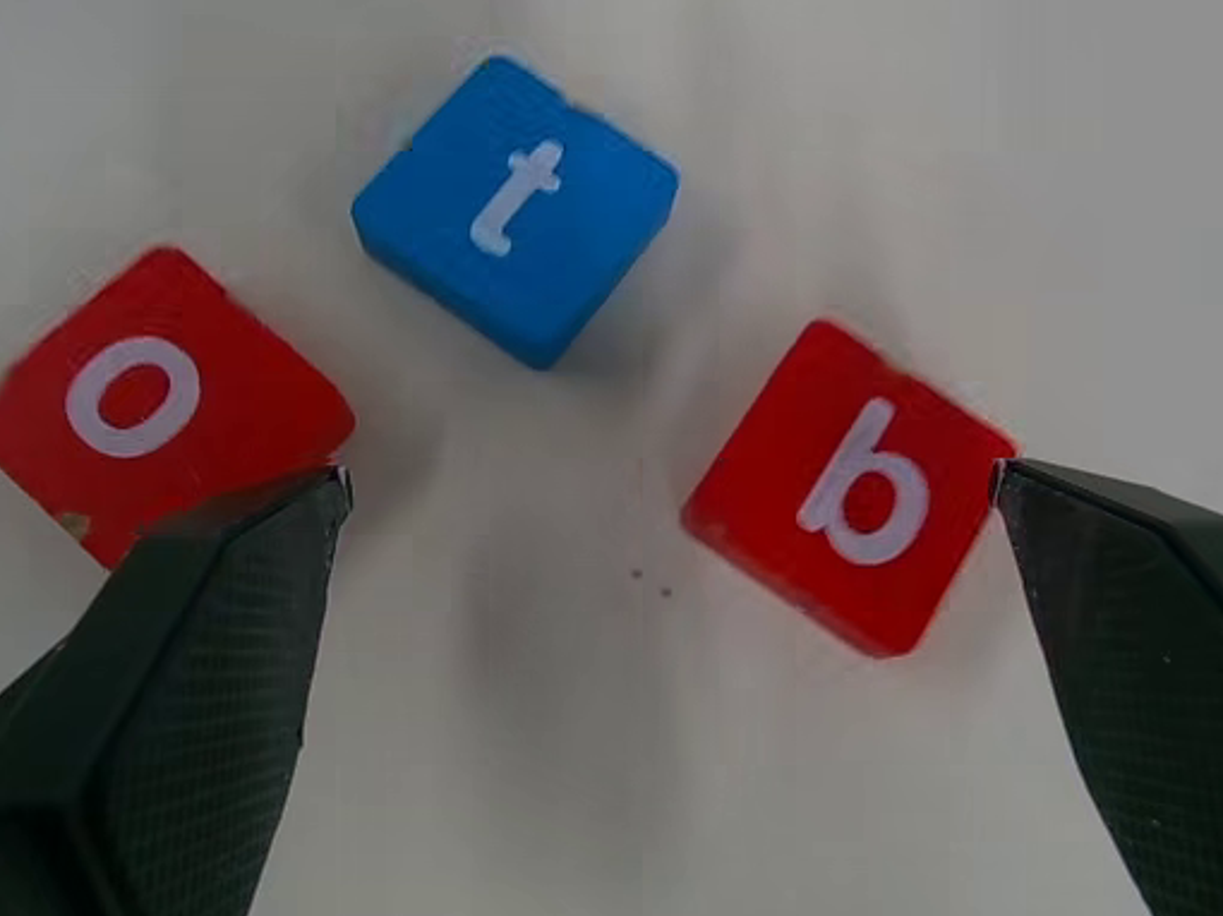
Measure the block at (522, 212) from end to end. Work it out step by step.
True size ≈ 3.4 cm
Edge pixels: (415, 136), (617, 279)
Size in pixels = √((617 − 415)² + (279 − 136)²) = 247 px
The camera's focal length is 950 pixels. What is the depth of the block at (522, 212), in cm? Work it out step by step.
Distance = focal length × true size / size in pixels = 950 × 3.4 / 247 = 13.1 cm
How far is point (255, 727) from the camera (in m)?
0.07
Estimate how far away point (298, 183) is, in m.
0.14
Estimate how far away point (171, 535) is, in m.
0.07
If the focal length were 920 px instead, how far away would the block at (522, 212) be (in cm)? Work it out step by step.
Distance = focal length × true size / size in pixels = 920 × 3.4 / 247 = 12.7 cm
